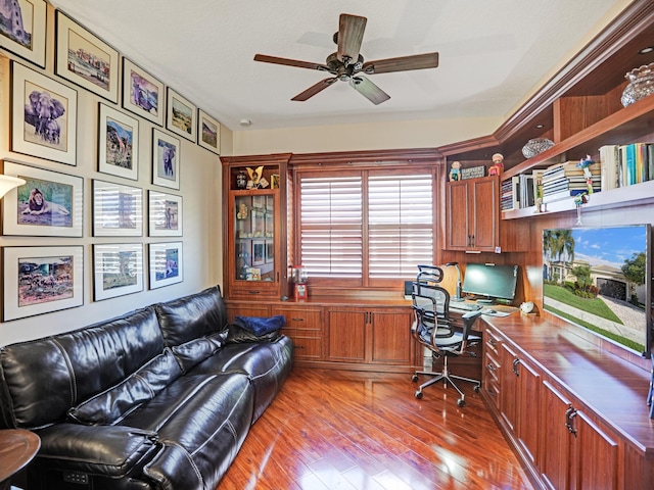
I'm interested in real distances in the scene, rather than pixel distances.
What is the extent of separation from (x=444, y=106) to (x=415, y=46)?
130 cm

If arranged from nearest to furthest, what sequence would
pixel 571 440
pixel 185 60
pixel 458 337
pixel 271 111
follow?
pixel 571 440, pixel 185 60, pixel 458 337, pixel 271 111

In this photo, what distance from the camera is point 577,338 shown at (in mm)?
2252

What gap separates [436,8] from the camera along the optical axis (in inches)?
79.1

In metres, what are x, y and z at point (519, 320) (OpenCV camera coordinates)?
(1.72, 0.67, 2.81)

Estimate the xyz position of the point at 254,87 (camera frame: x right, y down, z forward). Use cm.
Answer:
(-71, -155, 309)

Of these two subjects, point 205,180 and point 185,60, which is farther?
point 205,180

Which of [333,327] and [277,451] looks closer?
[277,451]

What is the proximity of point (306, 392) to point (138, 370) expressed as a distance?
159 cm

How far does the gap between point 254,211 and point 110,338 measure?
2.34 m

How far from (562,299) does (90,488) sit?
3141 mm

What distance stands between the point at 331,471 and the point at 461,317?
72.8 inches

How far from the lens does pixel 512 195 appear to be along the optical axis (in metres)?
3.01

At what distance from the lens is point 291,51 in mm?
2490

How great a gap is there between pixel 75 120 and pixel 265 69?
1493 millimetres

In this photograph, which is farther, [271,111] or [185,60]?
[271,111]

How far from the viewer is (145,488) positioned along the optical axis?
1.45 meters

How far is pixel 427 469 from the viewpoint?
2.08m

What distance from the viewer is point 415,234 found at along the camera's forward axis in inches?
154

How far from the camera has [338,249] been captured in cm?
406

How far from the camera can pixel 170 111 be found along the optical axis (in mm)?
3088

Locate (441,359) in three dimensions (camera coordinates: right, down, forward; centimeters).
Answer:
(137, 137, 374)

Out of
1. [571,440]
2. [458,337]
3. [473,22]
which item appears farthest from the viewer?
[458,337]
